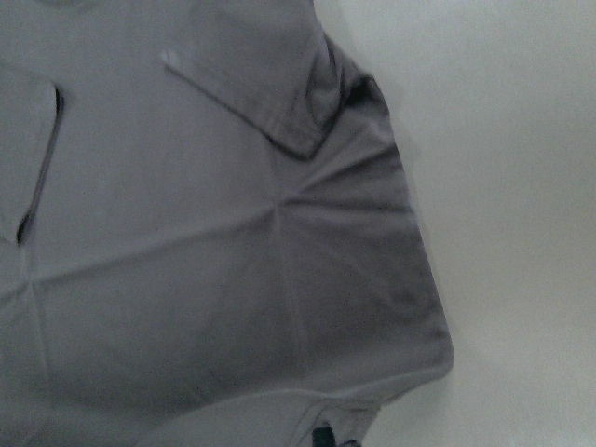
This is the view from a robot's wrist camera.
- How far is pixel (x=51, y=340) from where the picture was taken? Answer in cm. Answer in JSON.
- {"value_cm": 38.7}
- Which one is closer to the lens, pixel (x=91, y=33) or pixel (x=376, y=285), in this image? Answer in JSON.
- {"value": "pixel (x=376, y=285)"}
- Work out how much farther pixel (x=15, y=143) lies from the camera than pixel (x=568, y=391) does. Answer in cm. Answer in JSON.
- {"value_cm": 12.5}
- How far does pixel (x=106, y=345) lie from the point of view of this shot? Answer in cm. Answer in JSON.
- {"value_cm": 37.4}
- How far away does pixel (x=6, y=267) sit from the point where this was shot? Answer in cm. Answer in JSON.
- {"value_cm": 40.2}
